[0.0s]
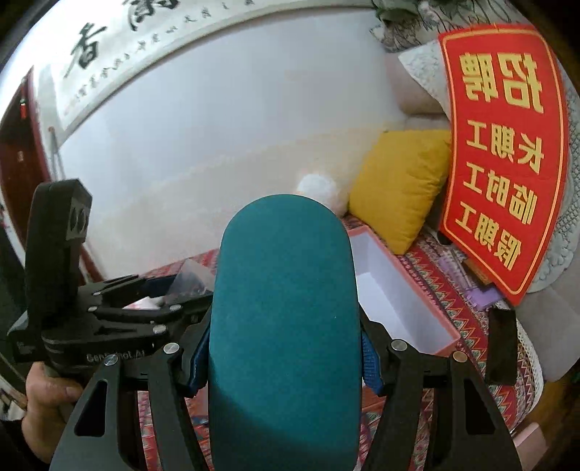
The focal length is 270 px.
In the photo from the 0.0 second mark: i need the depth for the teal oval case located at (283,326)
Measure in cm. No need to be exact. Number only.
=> 8
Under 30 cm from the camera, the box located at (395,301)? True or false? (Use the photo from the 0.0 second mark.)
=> false
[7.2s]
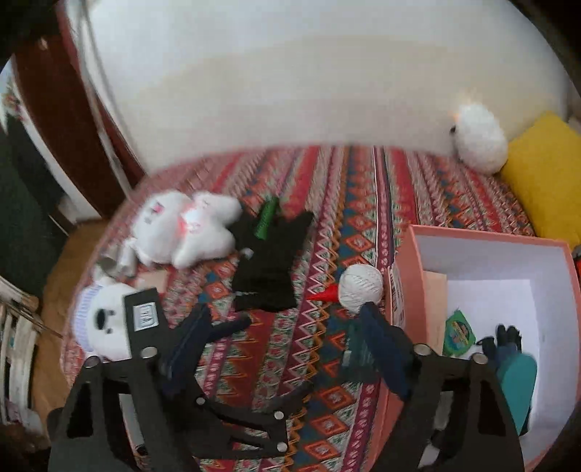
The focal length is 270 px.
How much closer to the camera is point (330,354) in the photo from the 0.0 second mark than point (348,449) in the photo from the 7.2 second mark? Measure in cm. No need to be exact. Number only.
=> 15
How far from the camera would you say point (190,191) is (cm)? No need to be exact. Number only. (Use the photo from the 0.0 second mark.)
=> 82
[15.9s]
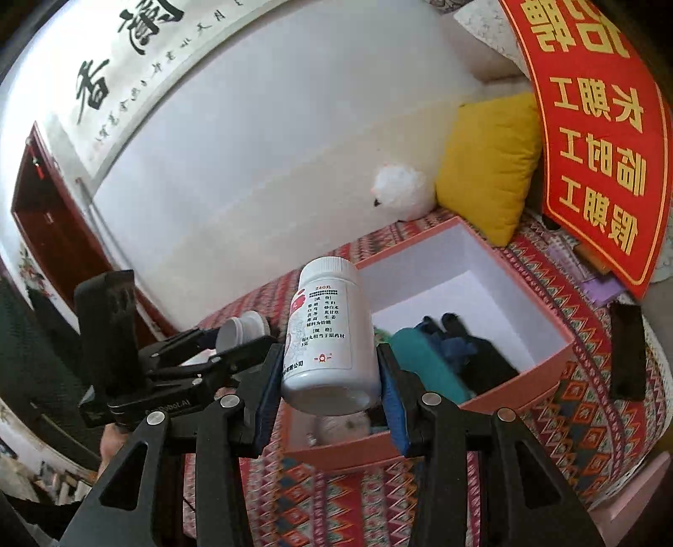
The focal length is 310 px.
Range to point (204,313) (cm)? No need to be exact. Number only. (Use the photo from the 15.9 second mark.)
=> 113
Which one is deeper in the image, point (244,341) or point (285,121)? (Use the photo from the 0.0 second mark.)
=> point (285,121)
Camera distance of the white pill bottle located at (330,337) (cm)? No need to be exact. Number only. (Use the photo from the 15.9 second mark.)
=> 9
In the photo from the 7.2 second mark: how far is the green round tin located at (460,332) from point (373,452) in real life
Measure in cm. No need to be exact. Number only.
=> 18
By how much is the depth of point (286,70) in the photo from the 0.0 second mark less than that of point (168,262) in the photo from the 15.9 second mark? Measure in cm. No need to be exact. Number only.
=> 36
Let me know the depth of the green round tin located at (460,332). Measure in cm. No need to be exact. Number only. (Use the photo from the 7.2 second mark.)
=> 26
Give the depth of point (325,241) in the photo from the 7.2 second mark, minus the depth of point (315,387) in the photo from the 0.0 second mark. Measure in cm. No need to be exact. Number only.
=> 32
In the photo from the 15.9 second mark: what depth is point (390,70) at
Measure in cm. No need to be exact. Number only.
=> 62
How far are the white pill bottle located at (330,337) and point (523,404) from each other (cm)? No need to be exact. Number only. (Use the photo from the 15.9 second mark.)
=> 33
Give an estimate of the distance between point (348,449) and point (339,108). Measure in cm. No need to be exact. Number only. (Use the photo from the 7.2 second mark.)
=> 65
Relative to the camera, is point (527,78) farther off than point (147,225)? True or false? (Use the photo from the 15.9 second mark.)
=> false
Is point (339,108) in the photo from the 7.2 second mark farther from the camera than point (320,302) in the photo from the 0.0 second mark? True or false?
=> true
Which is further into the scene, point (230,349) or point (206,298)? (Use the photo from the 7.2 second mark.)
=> point (206,298)
